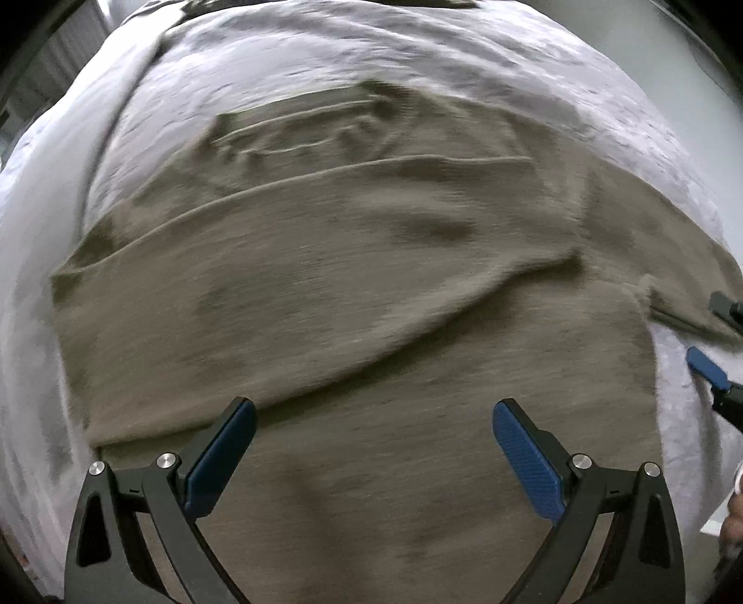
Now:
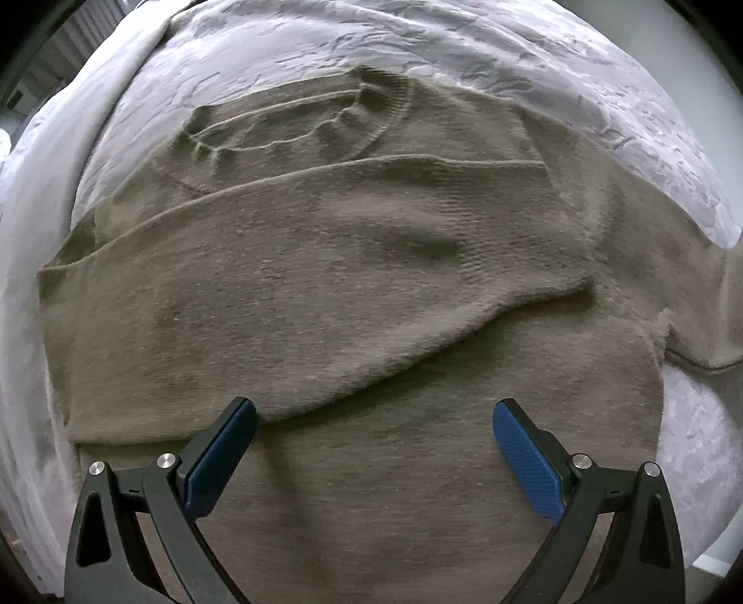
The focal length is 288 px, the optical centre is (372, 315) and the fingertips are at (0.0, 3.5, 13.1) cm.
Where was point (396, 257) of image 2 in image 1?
[419, 238]
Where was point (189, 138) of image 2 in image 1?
[212, 143]
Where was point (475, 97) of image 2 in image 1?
[468, 105]
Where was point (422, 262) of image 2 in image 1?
[441, 242]
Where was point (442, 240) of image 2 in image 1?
[455, 224]
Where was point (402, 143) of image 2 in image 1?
[412, 146]
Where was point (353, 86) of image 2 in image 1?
[364, 97]
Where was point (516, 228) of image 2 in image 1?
[513, 212]
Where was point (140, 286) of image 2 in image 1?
[176, 277]
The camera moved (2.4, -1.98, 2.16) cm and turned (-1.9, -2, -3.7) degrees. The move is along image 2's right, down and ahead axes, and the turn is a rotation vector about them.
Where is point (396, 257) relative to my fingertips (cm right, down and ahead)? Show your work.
Same point in image 1: (419, 238)
Lens distortion: small
Without the rotation = (419, 238) rotated by (1.9, 2, 3.7) degrees = (435, 231)
Shift in x = 435 − 396 = 39 px
Pixels from centre = 435 − 372 = 63 px
Depth = (focal length × move right − pixels from centre × move ahead) ÷ shift = (288 × 2.4 − 63 × 2.16) ÷ 39 = (691.2 − 136.08) ÷ 39 = 555.12 ÷ 39 = 14.2 cm
Right of the camera = (x − centre x) × depth ÷ focal length = (396 − 372) × 14.2 ÷ 288 = 1.2 cm
Down from the camera = (y − centre y) × depth ÷ focal length = (257 − 315) × 14.2 ÷ 288 = -2.9 cm
From the fingertips = (right, down, depth) − fingertips = (1.2, -2.9, 14.2) − (0.0, 3.5, 13.1) = (1.2, -6.4, 1.1) cm
Between the fingers? no
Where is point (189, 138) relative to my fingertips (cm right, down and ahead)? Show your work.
Same point in image 1: (212, 143)
Lens distortion: too large to triangulate
Depth ≈ 14.9 cm
Right of the camera ≈ -13.5 cm
Down from the camera ≈ -13.0 cm
From the fingertips = (right, down, depth) − fingertips = (-13.5, -13.0, 14.9) − (0.0, 3.5, 13.1) = (-13.5, -16.5, 1.8) cm
Between the fingers? no
